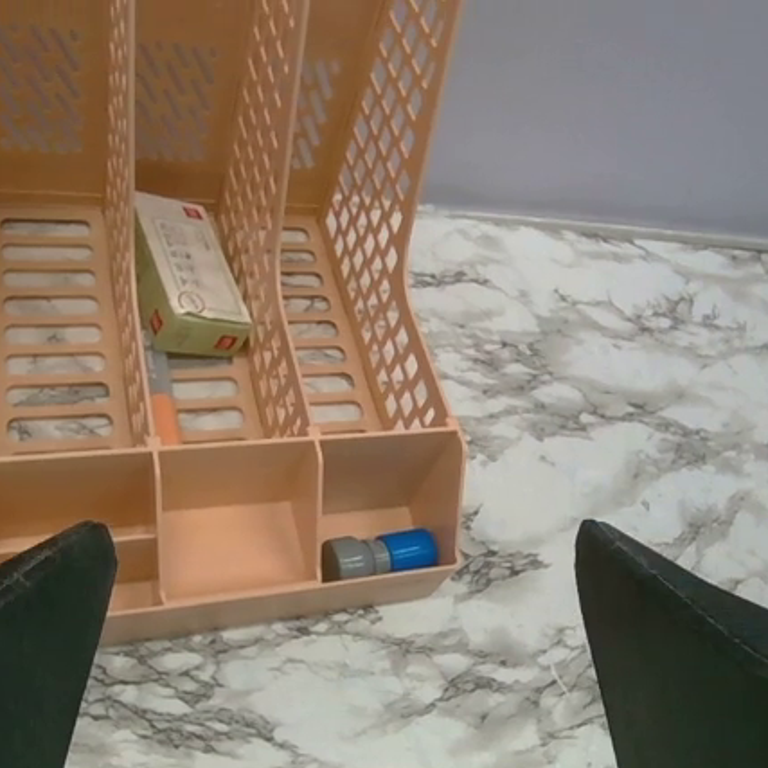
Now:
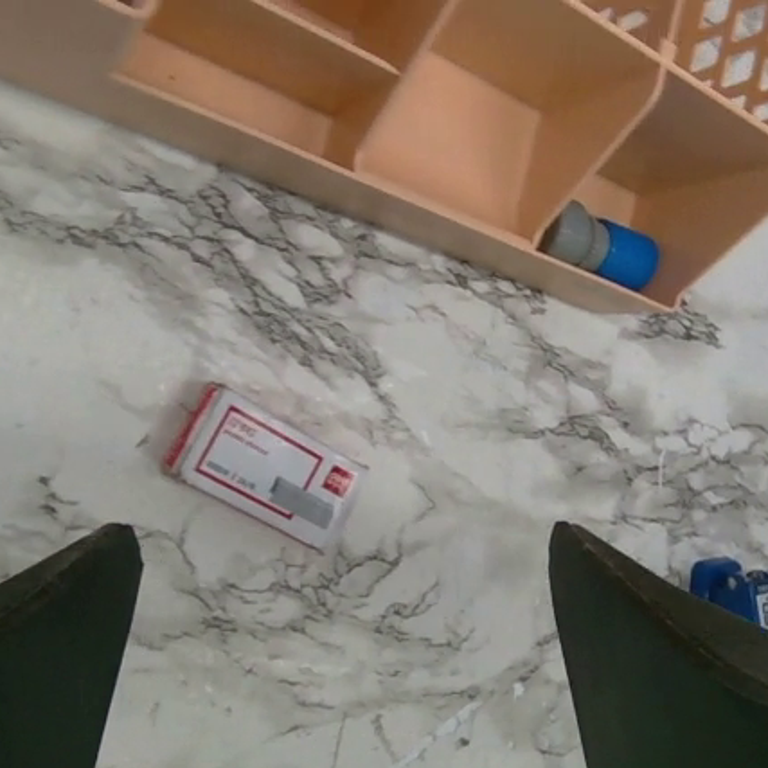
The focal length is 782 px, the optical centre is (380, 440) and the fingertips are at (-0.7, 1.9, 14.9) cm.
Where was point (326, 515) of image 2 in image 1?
out of view
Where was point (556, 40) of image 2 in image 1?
[254, 462]
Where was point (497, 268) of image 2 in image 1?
[327, 608]
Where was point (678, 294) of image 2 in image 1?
[454, 551]
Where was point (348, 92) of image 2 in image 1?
[147, 560]
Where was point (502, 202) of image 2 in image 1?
[291, 565]
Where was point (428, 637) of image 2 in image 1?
out of view
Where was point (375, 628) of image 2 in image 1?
out of view
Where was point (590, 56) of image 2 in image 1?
[280, 458]
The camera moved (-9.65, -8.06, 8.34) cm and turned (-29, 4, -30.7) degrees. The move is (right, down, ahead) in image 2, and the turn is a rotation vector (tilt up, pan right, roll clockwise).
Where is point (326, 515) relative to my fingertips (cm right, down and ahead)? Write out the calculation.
Same point in image 1: out of view, so can't triangulate
Depth ≈ 30.0 cm
Right of the camera = (x - centre x) · depth / focal length = (326 - 380) · 30.0 / 782 = -2.1 cm
Down from the camera = (y - centre y) · depth / focal length = (515 - 440) · 30.0 / 782 = 2.9 cm
From the fingertips = (right, down, depth) - fingertips = (-2.1, 2.9, 30.0) - (-0.7, 1.9, 14.9) = (-1.4, 1.0, 15.1) cm
Between the fingers? no
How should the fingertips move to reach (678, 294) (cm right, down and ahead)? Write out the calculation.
Same point in image 1: (454, 551)
Lens distortion: small
Without the rotation = (454, 551) rotated by (29, -4, 30.7) degrees = (442, 171)
Shift in x = 442 - 678 = -236 px
Pixels from centre = 442 - 380 = 62 px
Depth = (focal length · move right - pixels from centre · move ahead) / shift = (782 · (-9.65) - 62 · 8.34) / (-236) = (-7546.3 - 517.08) / (-236) = -8063.38 / (-236) = 34.2 cm
Right of the camera ≈ 13.2 cm
Down from the camera ≈ -6.5 cm
From the fingertips = (right, down, depth) - fingertips = (13.2, -6.5, 34.2) - (-0.7, 1.9, 14.9) = (13.9, -8.4, 19.3) cm
Between the fingers? no
